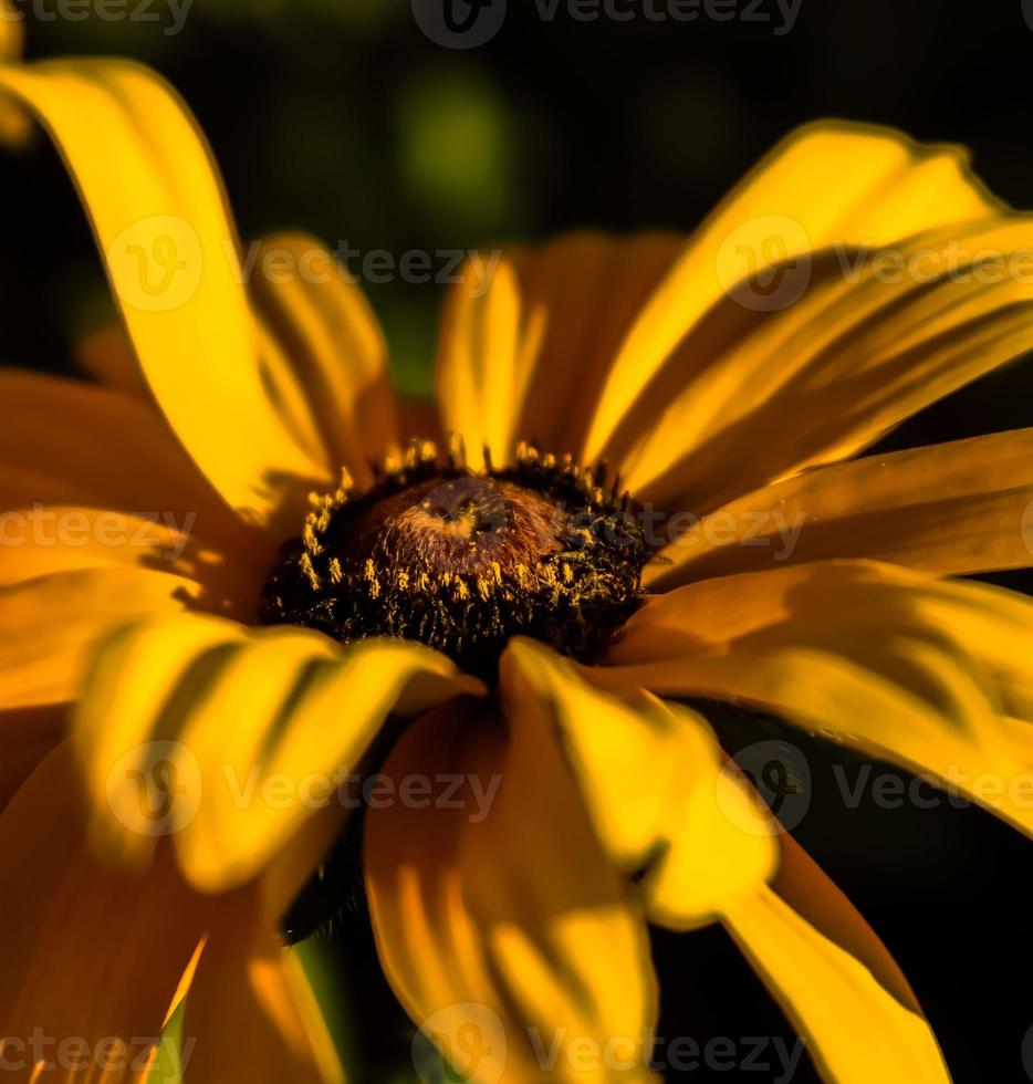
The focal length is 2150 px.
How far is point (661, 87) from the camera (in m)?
0.149
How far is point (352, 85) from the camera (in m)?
0.148
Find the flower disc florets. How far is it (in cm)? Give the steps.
Location: (467, 558)
Edge pixels: (271, 574), (643, 551)
Span in the image = √((643 − 271)² + (574 − 551)²) = 373 px
Real span ≈ 1.9 cm
Depth = focal length × real span ÷ span in the image = 2150 × 1.9 ÷ 373 = 11.0 cm
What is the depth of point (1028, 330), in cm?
10.1
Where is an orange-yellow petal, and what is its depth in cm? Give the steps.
Location: (250, 753)
Edge pixels: (87, 780), (456, 670)
Span in the image = √((456 − 87)² + (780 − 670)²) = 385 px
Real span ≈ 1.5 cm
Depth = focal length × real span ÷ span in the image = 2150 × 1.5 ÷ 385 = 8.4 cm
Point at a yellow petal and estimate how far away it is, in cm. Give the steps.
Location: (774, 238)
Edge pixels: (585, 447), (957, 148)
Span in the image = √((957 − 585)² + (447 − 148)²) = 477 px
Real span ≈ 2.6 cm
Depth = focal length × real span ÷ span in the image = 2150 × 2.6 ÷ 477 = 11.7 cm
